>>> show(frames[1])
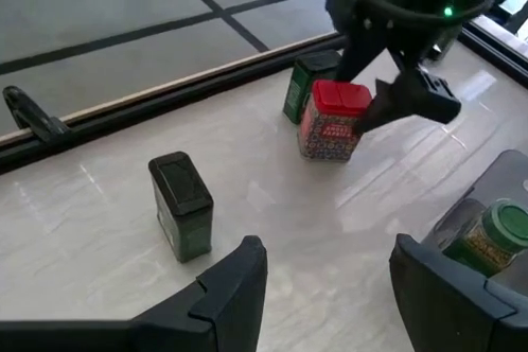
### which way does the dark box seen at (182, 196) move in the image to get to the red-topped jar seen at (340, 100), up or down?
up

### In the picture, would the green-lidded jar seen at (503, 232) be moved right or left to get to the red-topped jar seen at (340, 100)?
left

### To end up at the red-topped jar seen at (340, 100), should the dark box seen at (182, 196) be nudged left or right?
right

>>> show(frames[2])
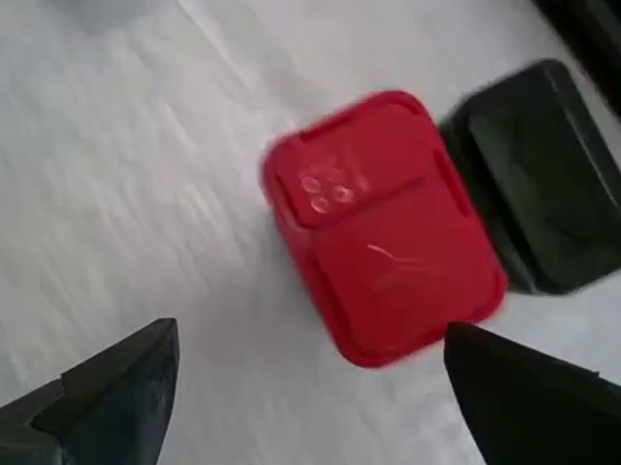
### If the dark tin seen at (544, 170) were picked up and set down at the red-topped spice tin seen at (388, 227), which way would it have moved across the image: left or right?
left

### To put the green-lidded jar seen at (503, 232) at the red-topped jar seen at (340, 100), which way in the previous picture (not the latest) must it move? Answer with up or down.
up

